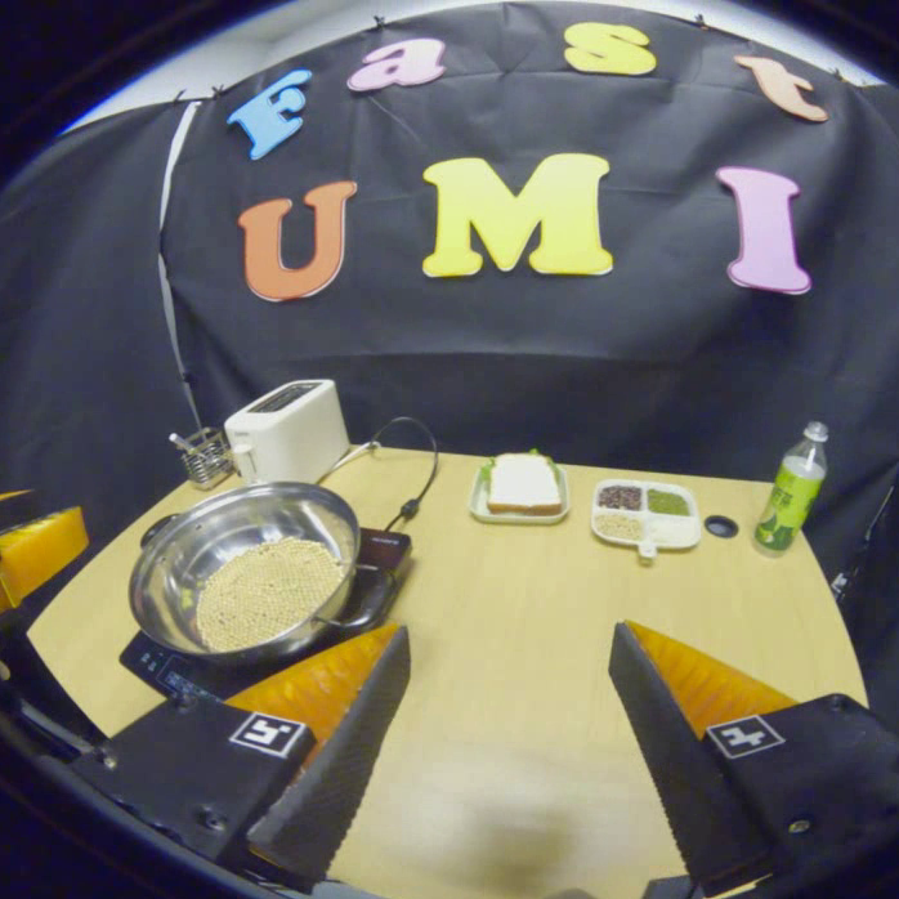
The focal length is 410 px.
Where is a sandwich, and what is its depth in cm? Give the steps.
Pixel: (524, 493)
Edges: (490, 482), (557, 482)
Size in the image = 557 - 490 = 67 px
Actual size ≈ 10.3 cm
Depth = focal length × actual size / size in the image = 410 × 10.3 / 67 = 63.0 cm
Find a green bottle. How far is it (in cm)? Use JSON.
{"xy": [799, 478], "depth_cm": 43.0}
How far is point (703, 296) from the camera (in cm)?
64.5
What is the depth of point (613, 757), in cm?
27.4
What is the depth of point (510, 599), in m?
0.47
